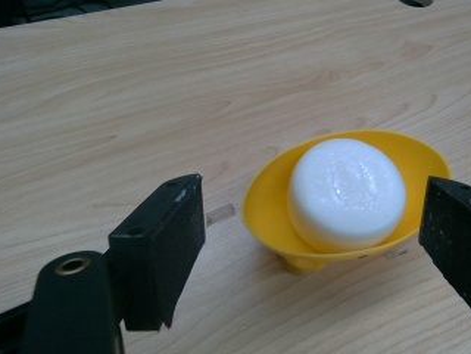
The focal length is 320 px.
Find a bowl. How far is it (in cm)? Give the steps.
Location: (262, 210)
Endpoints: (245, 223), (448, 168)
Size in pixels = sqrt((448 - 245)**2 + (223 - 168)**2) = 210 px
Physical size ~ 12.5 cm
Distance = focal length * physical size / size in pixels = 320 * 12.5 / 210 = 19.0 cm
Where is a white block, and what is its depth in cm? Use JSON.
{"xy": [346, 193], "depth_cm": 16.9}
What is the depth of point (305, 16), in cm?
35.8
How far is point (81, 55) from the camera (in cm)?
30.3
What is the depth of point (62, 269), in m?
0.06
